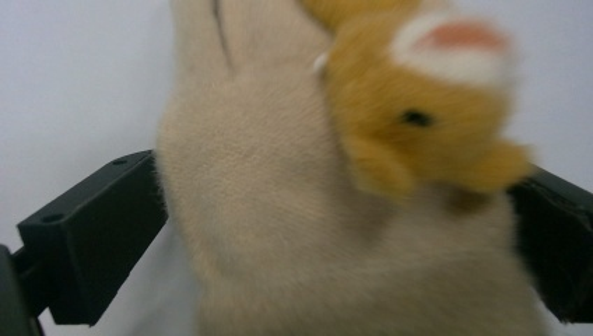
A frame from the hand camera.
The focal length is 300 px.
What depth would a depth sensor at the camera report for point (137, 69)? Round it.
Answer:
The depth is 0.12 m.
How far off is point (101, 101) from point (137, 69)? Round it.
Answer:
They're about 0.02 m apart.
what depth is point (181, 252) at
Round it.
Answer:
Point (181, 252) sits about 0.10 m away.
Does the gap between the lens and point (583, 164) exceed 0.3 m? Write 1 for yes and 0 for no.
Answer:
0
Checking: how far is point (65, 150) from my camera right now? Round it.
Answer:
Looks like 0.12 m.
